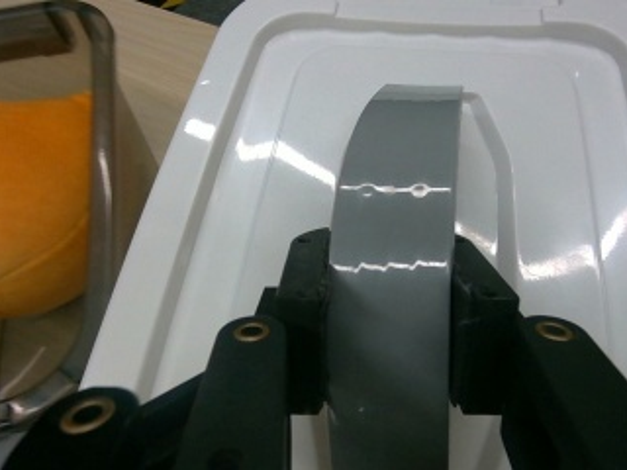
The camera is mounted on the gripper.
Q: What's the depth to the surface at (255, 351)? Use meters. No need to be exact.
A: Looks like 0.06 m.
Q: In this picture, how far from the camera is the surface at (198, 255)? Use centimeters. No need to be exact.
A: 14 cm or so.
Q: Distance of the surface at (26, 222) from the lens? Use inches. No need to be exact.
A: That's 9 in.
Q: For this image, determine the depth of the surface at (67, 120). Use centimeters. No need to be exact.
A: Looks like 25 cm.
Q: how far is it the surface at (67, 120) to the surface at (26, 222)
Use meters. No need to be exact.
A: My estimate is 0.07 m.
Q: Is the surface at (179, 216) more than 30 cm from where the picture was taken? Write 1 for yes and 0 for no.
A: 0
